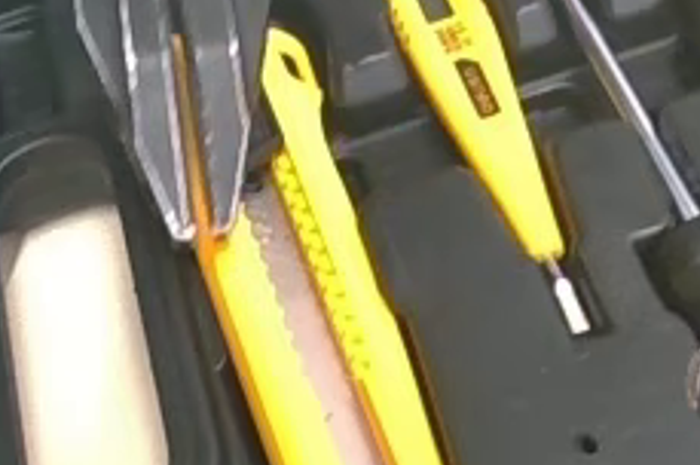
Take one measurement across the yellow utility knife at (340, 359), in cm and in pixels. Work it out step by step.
Real span ≈ 2.8 cm
Edge pixels: (245, 391), (401, 339)
Span in pixels = √((401 - 245)² + (391 - 339)²) = 164 px
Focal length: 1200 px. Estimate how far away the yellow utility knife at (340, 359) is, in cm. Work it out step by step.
Depth = focal length × real span / span in pixels = 1200 × 2.8 / 164 = 20.5 cm
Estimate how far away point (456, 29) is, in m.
0.235
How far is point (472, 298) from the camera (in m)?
0.205
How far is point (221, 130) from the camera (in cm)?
21.3
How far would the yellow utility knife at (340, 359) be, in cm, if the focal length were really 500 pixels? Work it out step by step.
Depth = focal length × real span / span in pixels = 500 × 2.8 / 164 = 8.5 cm
